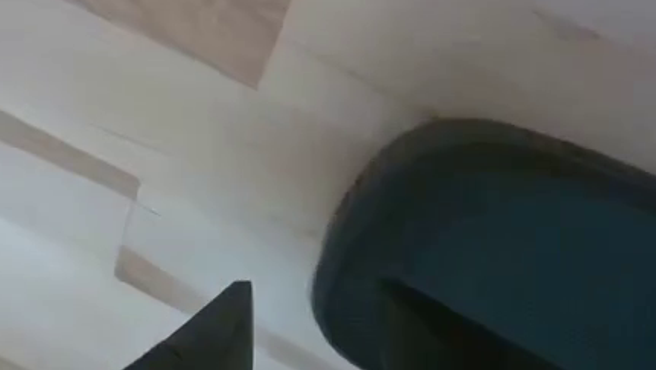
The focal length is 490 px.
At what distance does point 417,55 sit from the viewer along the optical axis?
12.5 cm

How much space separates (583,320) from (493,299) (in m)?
0.019

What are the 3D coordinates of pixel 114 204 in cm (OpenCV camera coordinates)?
(-7.2, 0.7, 15.9)

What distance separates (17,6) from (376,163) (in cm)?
11.4

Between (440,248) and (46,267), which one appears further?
(46,267)

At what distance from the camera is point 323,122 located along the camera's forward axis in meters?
0.135

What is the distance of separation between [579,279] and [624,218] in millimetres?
15

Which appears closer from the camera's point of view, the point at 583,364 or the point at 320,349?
the point at 583,364

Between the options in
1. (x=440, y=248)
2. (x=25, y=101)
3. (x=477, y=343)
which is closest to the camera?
(x=477, y=343)

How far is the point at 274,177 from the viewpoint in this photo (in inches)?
5.68

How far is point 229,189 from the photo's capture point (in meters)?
0.148

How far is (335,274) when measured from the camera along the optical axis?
0.112 metres

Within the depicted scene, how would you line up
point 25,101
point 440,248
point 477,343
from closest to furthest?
1. point 477,343
2. point 440,248
3. point 25,101

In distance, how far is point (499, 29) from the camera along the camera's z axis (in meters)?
0.120

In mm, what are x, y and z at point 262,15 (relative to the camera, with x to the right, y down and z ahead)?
(-17, -43, 127)

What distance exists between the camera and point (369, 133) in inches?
5.28

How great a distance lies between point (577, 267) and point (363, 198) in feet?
0.149

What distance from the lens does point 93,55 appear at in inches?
5.49

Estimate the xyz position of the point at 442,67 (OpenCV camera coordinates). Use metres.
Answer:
(0.027, -0.028, 0.125)

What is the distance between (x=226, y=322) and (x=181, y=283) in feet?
0.312

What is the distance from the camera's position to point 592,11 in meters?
0.116

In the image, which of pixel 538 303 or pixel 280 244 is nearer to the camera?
pixel 538 303
